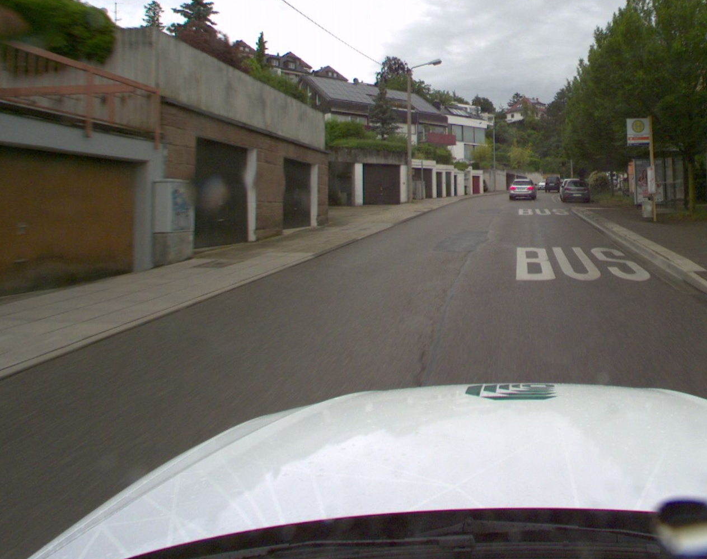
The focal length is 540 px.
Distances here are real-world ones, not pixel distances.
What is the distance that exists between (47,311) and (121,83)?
4961mm

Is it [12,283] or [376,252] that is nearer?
[12,283]

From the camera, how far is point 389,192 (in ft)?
105

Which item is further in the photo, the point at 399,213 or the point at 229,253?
the point at 399,213

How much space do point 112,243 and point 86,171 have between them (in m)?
1.34

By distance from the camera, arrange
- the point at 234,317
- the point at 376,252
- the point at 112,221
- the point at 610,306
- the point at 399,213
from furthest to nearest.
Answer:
the point at 399,213
the point at 376,252
the point at 112,221
the point at 234,317
the point at 610,306

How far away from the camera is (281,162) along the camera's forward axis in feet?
52.8

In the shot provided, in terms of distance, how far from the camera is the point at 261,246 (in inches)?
527

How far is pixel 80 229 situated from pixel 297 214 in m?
8.29

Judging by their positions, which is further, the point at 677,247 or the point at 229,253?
the point at 229,253

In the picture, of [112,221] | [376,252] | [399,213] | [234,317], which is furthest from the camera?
[399,213]

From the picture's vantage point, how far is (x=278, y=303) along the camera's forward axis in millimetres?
7637

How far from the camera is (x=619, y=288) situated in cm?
699

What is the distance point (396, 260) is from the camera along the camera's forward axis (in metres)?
10.7

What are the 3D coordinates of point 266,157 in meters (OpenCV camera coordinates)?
(-2.18, -3.22, 15.22)

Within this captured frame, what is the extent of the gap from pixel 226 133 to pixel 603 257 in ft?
29.3

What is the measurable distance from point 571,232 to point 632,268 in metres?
6.11

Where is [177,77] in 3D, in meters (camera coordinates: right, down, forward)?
(-3.41, -4.04, 11.72)

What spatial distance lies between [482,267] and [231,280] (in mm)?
3937

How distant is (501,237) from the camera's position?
13520mm

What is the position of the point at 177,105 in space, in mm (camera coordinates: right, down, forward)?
(-3349, -3439, 11597)

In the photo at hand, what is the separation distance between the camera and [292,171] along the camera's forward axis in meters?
17.4

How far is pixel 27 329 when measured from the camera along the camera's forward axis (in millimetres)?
6893
